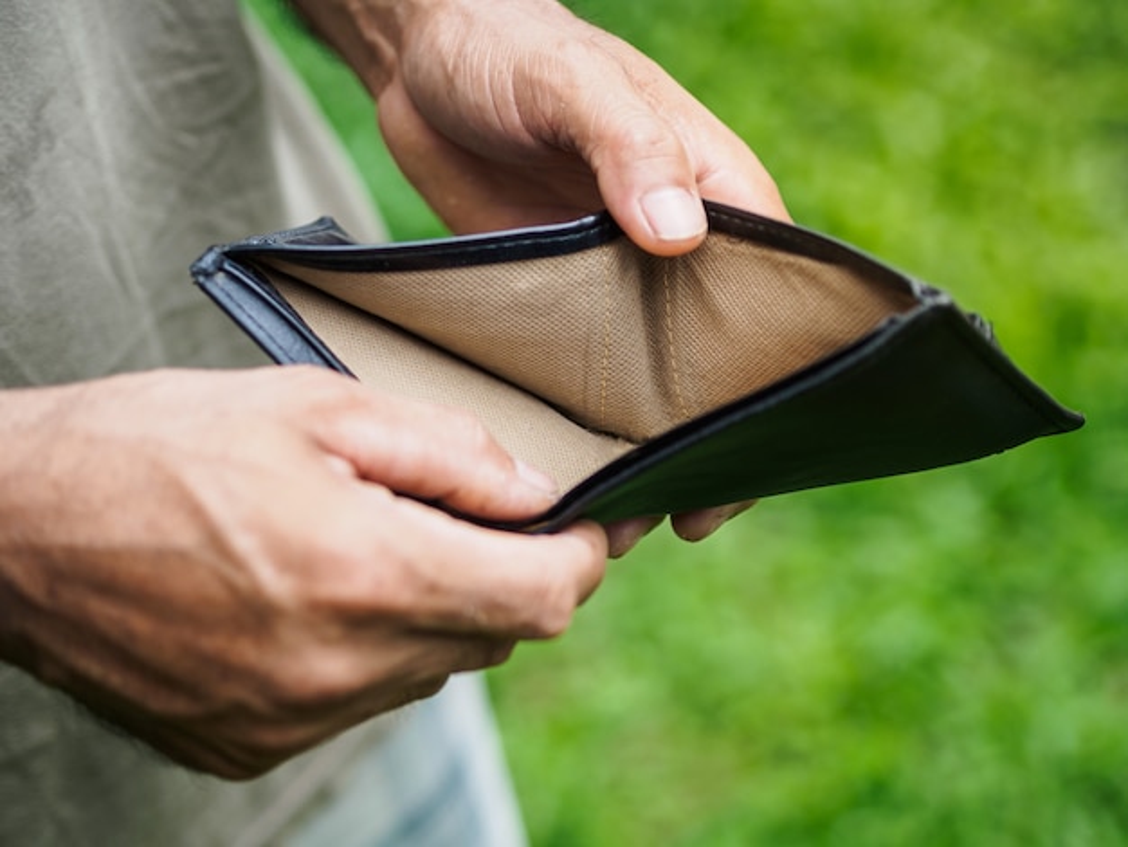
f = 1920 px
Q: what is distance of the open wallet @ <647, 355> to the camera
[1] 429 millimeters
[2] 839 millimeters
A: [1]
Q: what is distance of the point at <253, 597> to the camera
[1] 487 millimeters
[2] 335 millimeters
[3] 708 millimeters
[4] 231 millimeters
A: [2]
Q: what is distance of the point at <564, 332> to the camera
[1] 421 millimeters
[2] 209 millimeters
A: [1]
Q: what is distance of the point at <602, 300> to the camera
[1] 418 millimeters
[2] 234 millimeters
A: [1]
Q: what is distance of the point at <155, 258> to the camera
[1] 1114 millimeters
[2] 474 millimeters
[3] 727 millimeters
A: [2]
